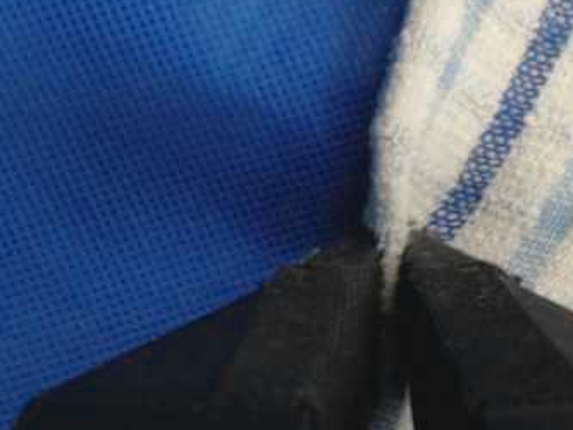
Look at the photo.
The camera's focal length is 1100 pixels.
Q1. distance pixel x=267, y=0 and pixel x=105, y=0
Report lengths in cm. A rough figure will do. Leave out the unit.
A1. 2

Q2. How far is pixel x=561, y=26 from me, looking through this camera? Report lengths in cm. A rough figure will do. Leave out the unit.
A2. 17

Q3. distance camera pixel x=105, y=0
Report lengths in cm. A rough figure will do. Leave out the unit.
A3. 16

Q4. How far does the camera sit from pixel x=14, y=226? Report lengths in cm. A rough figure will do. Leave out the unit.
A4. 16

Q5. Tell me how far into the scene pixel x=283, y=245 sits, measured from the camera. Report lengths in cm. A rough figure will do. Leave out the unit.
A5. 16

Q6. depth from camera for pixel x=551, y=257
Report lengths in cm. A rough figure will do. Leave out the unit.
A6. 17

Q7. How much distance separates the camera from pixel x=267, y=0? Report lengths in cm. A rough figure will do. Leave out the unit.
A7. 16

